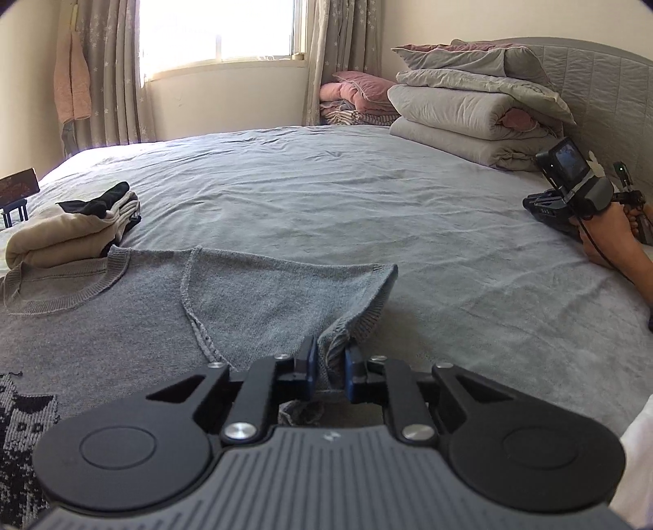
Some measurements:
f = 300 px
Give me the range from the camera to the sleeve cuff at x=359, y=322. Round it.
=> 17 cm
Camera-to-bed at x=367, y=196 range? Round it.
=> 47 cm
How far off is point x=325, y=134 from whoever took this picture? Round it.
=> 111 cm
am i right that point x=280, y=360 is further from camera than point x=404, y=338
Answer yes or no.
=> no
